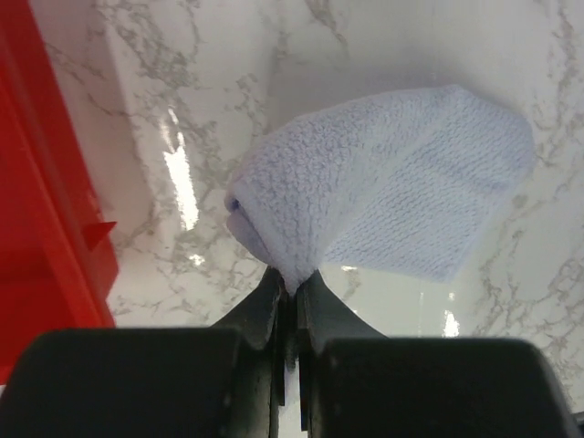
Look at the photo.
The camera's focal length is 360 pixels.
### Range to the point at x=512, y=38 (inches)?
9.1 in

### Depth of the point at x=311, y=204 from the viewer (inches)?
5.4 in

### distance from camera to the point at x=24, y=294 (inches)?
9.4 in

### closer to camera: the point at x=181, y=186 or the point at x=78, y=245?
the point at x=78, y=245

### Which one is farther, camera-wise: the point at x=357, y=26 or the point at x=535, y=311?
the point at x=535, y=311

